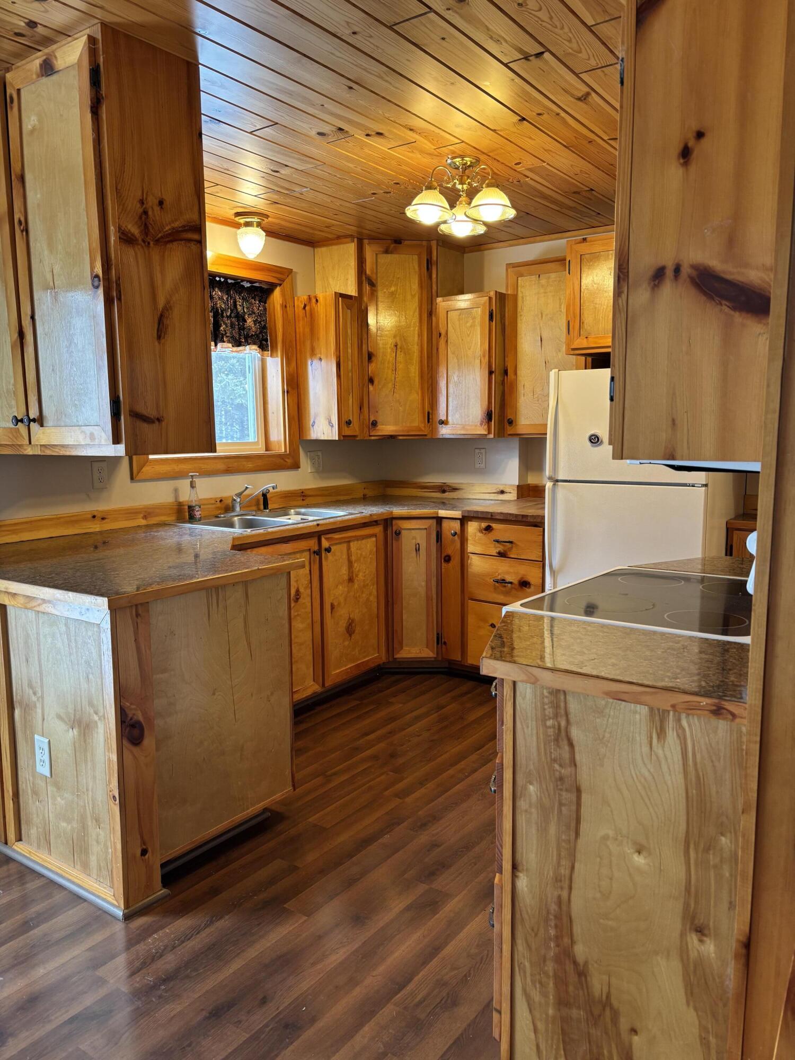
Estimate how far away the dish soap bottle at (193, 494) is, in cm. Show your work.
Endpoints: (194, 473), (194, 522)
Real size ≈ 23.2 cm
Apparent size = 522 - 473 = 49 px
Focal length ≈ 800 px
Depth = focal length * real size / apparent size = 800 * 23.2 / 49 = 378.8 cm
